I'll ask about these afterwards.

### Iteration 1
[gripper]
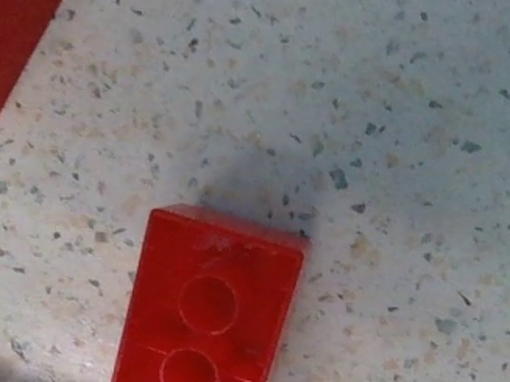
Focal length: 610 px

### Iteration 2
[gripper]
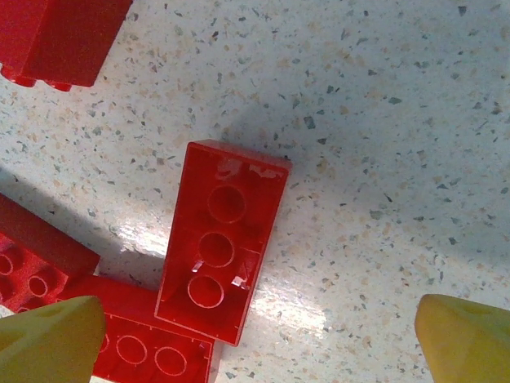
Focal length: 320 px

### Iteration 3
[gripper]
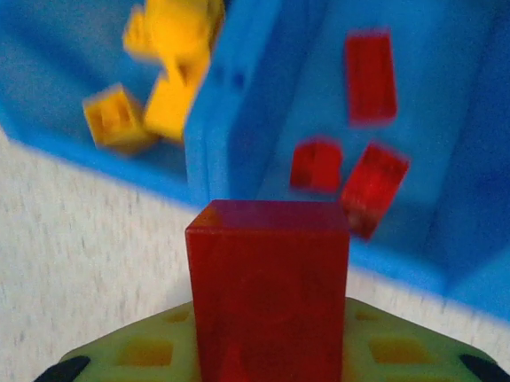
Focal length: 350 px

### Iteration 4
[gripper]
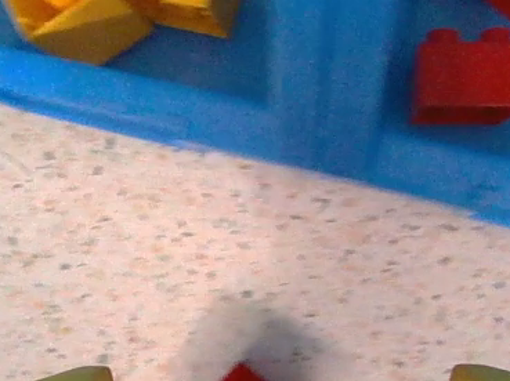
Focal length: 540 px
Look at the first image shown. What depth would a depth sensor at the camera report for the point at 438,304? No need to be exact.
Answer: From where the picture was taken, the point at 438,304 is about 13 cm away.
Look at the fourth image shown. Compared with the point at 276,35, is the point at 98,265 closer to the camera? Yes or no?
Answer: no
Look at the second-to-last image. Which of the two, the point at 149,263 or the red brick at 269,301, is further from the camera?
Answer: When the point at 149,263 and the red brick at 269,301 are compared by camera distance, the farther is the point at 149,263.
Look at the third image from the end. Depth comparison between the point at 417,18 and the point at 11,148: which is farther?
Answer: From the camera's viewpoint, the farther of the point at 417,18 and the point at 11,148 is the point at 11,148.
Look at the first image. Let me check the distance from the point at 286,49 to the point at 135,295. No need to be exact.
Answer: The 3D distance between the point at 286,49 and the point at 135,295 comes to 6 cm.
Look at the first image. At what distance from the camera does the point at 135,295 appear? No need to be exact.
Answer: The distance between the lens and the point at 135,295 is 12 cm.
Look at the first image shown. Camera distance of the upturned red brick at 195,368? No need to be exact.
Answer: Looking through the camera, the upturned red brick at 195,368 is about 12 cm away.
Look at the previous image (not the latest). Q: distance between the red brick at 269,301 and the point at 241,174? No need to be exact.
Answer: The real-world distance between the red brick at 269,301 and the point at 241,174 is approximately 13 cm.
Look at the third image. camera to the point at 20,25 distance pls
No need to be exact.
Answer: The estimated depth of the point at 20,25 from the camera is 21 cm.
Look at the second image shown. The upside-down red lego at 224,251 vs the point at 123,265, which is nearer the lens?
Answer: Of the two, the upside-down red lego at 224,251 and the point at 123,265, the one nearest the camera is the upside-down red lego at 224,251.
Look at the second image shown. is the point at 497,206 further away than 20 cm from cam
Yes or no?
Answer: no
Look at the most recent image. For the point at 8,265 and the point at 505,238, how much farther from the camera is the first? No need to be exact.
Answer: Depth-wise, the point at 8,265 exceeds the point at 505,238 by 4 cm.
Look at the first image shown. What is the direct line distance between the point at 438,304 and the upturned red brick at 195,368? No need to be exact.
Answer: In the real scene, the point at 438,304 and the upturned red brick at 195,368 are separated by 6 cm, point to point.
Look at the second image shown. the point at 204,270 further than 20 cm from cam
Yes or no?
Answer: no
